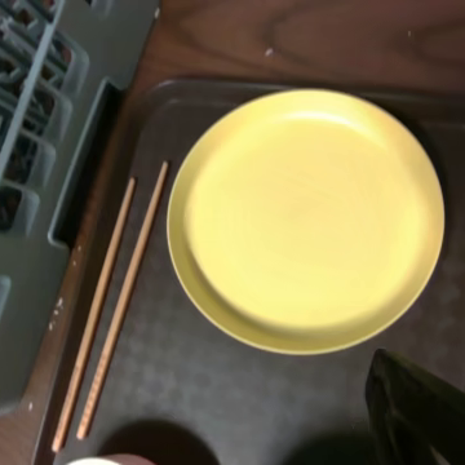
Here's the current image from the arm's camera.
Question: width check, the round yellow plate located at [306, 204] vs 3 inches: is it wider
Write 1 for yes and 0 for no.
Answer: 1

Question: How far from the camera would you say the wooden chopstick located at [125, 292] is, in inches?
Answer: 13.8 inches

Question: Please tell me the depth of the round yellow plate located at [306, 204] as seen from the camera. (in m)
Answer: 0.306 meters

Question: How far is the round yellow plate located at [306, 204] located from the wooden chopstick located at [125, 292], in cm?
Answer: 16.0 centimeters

